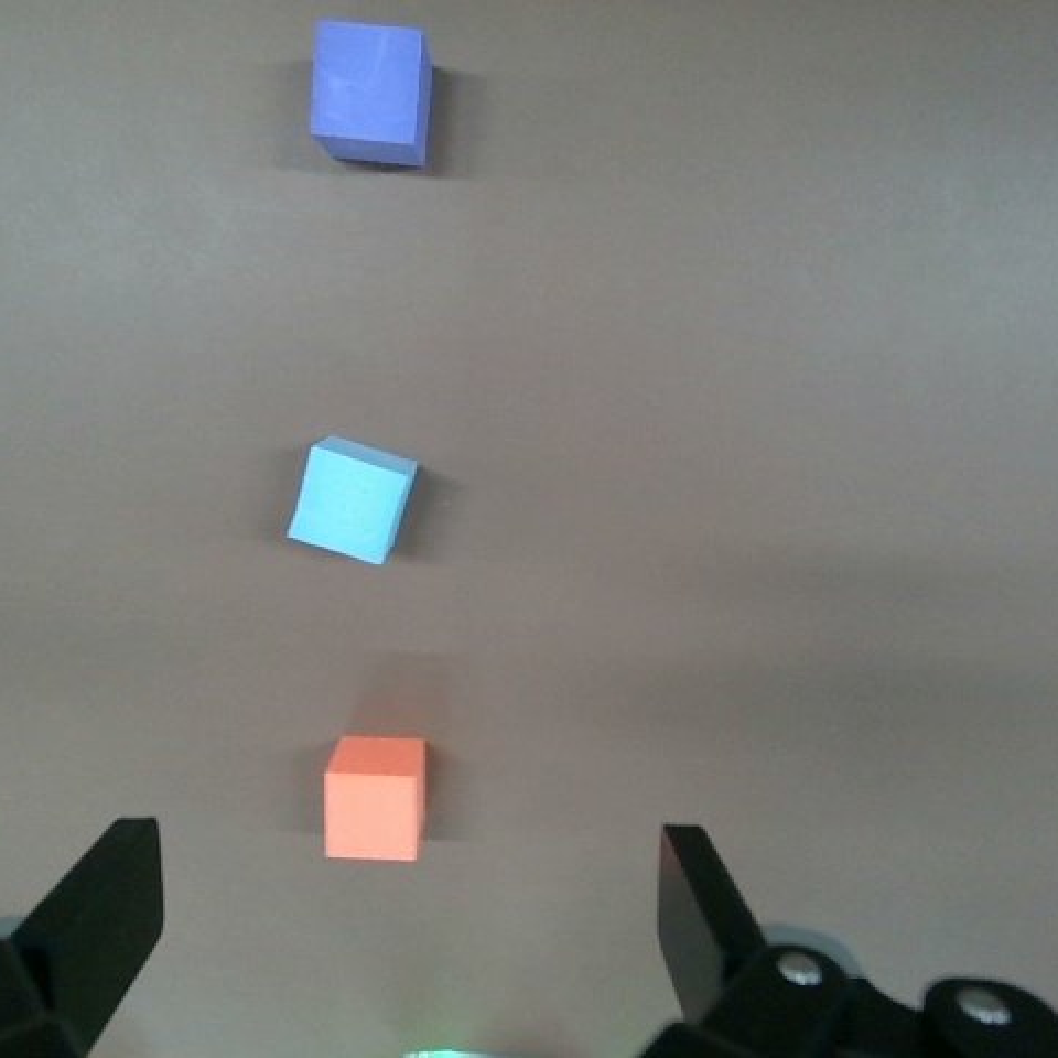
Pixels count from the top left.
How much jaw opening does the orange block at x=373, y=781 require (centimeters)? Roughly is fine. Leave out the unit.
7

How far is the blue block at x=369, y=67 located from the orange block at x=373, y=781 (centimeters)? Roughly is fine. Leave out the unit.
44

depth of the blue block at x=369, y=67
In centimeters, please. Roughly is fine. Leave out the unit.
47

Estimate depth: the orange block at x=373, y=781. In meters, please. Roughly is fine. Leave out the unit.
0.57

